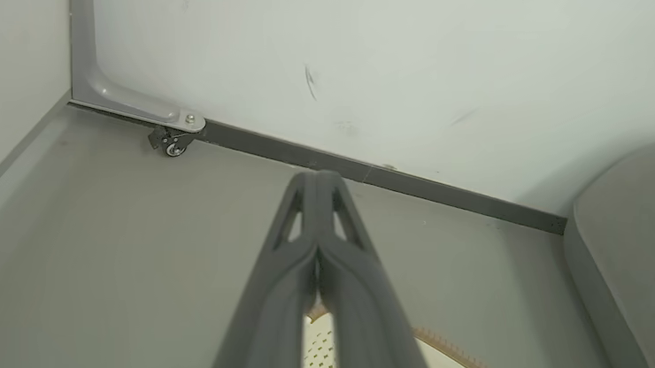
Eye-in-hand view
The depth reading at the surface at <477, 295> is 71.7 centimetres.
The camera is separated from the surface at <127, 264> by 56.1 centimetres.
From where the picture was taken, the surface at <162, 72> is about 66.1 centimetres away.
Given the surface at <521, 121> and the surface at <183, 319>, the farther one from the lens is the surface at <521, 121>.
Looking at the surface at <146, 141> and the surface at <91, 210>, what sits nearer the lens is the surface at <91, 210>.
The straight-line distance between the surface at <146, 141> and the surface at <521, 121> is 61.9 centimetres.
